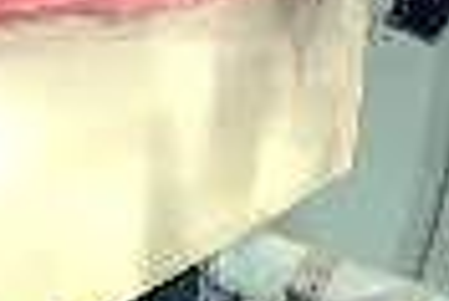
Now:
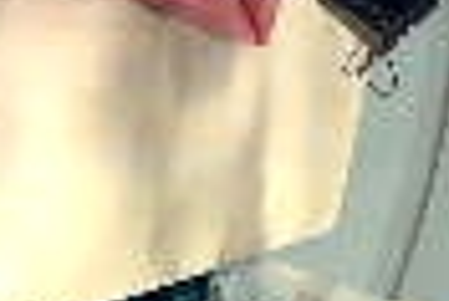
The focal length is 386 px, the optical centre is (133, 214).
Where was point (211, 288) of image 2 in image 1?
[206, 270]
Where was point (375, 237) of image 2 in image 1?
[409, 160]
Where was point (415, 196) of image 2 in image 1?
out of view
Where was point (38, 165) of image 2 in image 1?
out of view
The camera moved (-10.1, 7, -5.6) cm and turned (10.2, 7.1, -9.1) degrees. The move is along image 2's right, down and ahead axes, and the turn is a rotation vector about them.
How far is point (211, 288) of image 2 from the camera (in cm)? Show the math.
In image 1: (206, 270)
Lens distortion: small
With the camera's turn undone = (206, 270) rotated by (-10.2, -7.1, 9.1) degrees = (144, 349)
Parallax in x = 144 − 211 = -67 px
Pixels from centre = 144 − 133 = 11 px
Depth = (focal length × move right − pixels from centre × move ahead) ÷ parallax = (386 × (-10.1) − 11 × (-5.6)) ÷ (-67) = (-3898.6 − (-61.6)) ÷ (-67) = -3837 ÷ (-67) = 57.3 cm
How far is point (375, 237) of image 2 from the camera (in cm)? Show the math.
In image 1: (409, 160)
Lens distortion: too large to triangulate
Depth ≈ 113.4 cm
